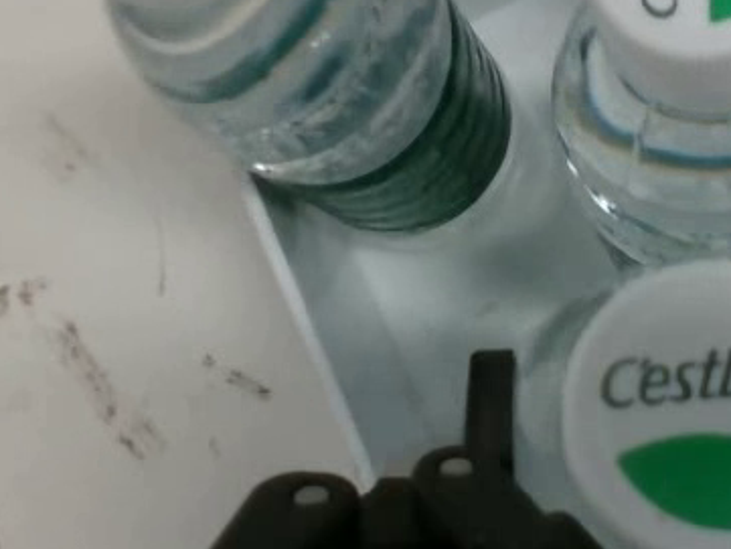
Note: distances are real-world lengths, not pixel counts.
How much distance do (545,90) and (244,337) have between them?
0.116 meters

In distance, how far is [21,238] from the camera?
40.0 centimetres

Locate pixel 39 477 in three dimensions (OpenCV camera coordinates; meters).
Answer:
(-0.098, 0.061, 0.383)

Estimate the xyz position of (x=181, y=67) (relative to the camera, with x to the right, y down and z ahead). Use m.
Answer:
(-0.032, -0.036, 0.218)

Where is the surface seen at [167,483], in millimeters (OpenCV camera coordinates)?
(-58, 62, 372)

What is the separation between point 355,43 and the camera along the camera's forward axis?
0.730 feet

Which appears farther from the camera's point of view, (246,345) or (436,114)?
(246,345)

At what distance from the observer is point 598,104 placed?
0.192 meters

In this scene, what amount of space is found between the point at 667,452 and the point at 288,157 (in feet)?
0.391

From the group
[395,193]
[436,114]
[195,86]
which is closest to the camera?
[195,86]

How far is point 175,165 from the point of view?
0.389 meters

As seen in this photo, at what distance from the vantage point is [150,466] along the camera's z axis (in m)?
0.374

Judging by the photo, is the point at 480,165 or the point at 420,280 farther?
the point at 420,280

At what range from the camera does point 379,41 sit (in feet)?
0.745

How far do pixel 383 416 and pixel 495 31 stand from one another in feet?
0.409

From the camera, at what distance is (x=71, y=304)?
1.281 feet

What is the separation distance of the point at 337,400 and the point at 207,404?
10.3 centimetres

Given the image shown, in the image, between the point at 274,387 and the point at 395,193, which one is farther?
the point at 274,387

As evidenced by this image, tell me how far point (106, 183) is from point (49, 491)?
0.096m

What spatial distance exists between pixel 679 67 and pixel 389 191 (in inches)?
4.98

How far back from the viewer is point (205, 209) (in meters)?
0.384

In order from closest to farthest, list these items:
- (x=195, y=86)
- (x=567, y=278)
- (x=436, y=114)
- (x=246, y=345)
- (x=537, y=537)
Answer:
(x=537, y=537), (x=195, y=86), (x=436, y=114), (x=567, y=278), (x=246, y=345)

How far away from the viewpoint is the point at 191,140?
0.389m
